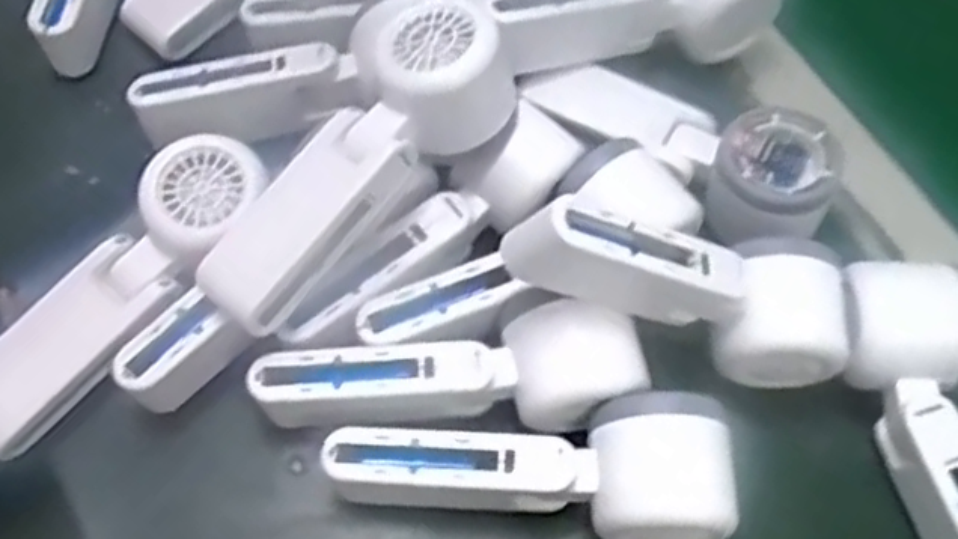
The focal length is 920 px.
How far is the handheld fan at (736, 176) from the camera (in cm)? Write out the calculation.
Edge pixels: (520, 91), (844, 164)
True size ≈ 16.8 cm
Size in the image = sqrt((844 - 520)^2 + (164 - 91)^2) = 332 px
Distance = focal length * true size / size in the image = 920 * 16.8 / 332 = 46.6 cm
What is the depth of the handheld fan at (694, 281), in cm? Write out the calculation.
Edge pixels: (501, 254), (846, 325)
True size ≈ 15.1 cm
Size in the image = sqrt((846 - 501)^2 + (325 - 254)^2) = 352 px
Distance = focal length * true size / size in the image = 920 * 15.1 / 352 = 39.5 cm
